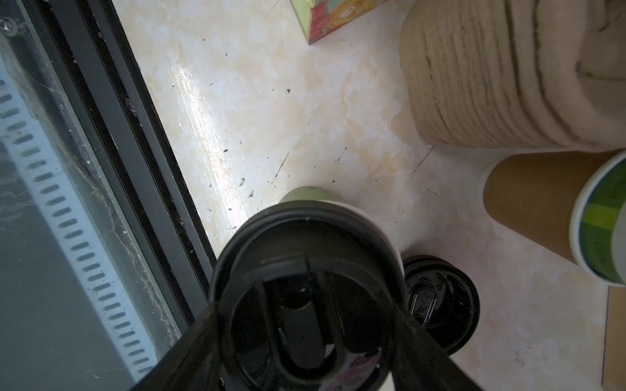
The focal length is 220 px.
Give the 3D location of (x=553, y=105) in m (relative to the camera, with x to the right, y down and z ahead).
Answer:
(0.094, -0.029, 0.082)

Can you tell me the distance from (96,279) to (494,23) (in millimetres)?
352

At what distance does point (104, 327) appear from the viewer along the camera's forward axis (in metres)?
0.23

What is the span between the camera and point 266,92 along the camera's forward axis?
0.656 ft

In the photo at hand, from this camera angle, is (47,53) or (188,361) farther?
(47,53)

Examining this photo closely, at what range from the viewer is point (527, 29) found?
0.08 m

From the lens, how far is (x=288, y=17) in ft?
0.62

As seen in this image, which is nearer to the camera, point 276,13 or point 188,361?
point 188,361

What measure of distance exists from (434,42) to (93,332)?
385 millimetres

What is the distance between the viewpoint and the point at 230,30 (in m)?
0.19

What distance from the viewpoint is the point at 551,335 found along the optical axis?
0.26 meters

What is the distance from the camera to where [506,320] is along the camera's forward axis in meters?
0.26

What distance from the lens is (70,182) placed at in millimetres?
202

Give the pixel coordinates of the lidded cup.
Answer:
(305, 243)

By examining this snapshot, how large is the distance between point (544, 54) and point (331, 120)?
0.14 meters

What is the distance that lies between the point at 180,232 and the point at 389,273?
0.21 meters

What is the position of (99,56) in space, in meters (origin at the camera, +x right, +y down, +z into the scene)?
(-0.177, -0.105, 0.188)

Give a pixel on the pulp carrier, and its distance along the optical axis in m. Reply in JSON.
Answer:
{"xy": [474, 74], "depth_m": 0.105}

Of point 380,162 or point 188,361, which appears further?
point 380,162
